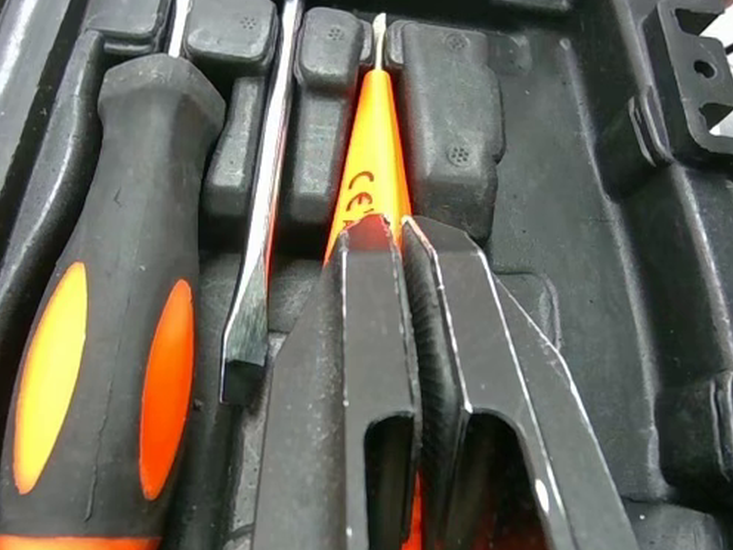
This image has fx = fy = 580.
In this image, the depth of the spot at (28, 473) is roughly 7.7 centimeters.
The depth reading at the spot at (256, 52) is 11.9 centimeters.
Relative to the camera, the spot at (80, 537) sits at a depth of 7.5 centimeters.
